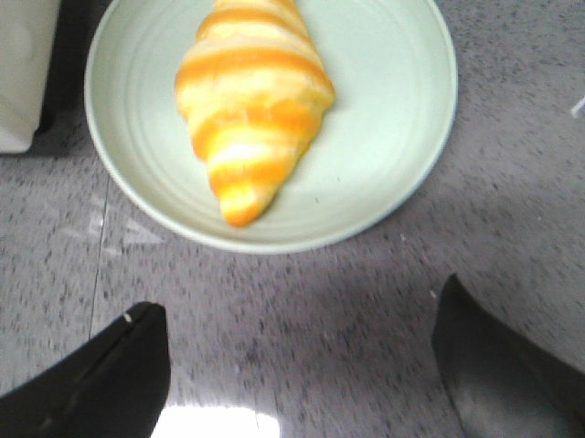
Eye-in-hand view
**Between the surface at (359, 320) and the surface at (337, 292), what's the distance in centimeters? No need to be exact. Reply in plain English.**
approx 2 cm

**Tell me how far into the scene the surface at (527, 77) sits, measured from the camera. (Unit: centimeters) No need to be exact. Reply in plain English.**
Roughly 27 cm from the viewpoint.

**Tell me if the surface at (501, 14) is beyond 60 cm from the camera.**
no

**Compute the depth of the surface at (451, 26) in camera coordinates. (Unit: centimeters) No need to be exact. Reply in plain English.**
About 28 cm from the camera.

